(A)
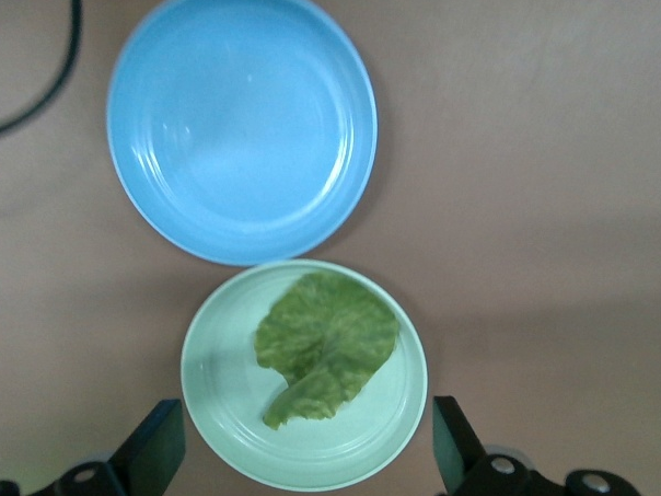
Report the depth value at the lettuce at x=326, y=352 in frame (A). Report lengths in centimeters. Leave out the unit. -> 34.6
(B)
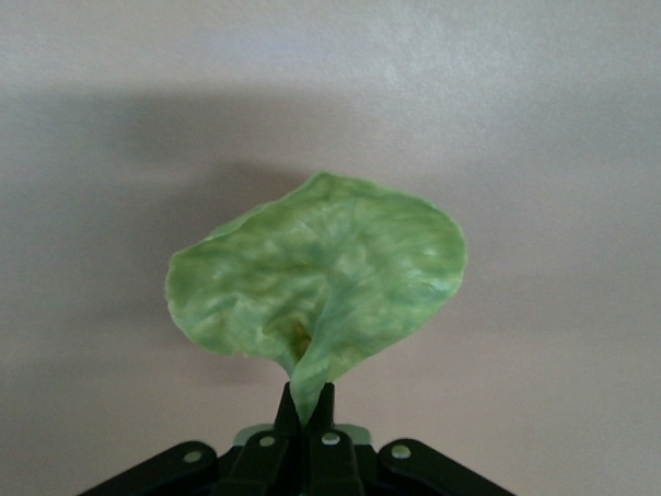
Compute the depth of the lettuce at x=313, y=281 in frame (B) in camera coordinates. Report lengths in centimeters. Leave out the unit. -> 14.9
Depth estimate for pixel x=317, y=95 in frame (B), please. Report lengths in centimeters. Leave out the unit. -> 19.2
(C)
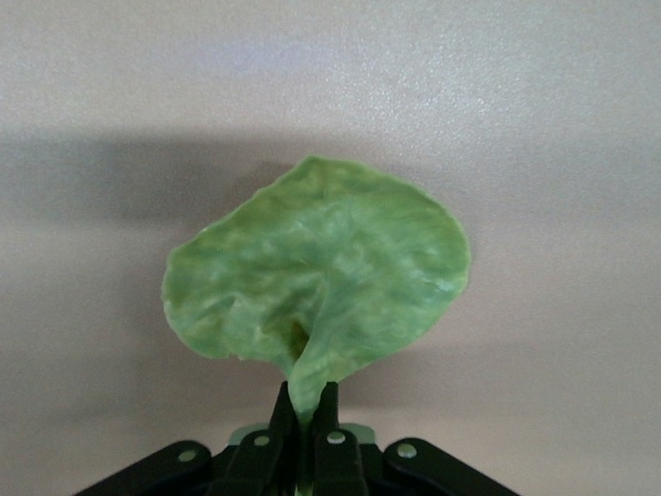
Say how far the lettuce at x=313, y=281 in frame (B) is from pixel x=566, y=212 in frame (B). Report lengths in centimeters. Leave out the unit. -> 14.7
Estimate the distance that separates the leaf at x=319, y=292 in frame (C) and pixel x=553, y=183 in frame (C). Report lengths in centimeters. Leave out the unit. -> 9.5
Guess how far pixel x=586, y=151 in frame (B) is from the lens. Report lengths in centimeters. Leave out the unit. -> 20.6
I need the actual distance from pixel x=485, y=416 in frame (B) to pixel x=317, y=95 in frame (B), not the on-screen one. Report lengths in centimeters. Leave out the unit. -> 21.0
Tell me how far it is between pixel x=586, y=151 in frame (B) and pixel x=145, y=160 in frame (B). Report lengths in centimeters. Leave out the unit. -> 21.3
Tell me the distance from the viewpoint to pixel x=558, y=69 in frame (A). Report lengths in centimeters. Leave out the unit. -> 30.5
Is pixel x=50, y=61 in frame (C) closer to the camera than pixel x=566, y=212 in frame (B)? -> yes
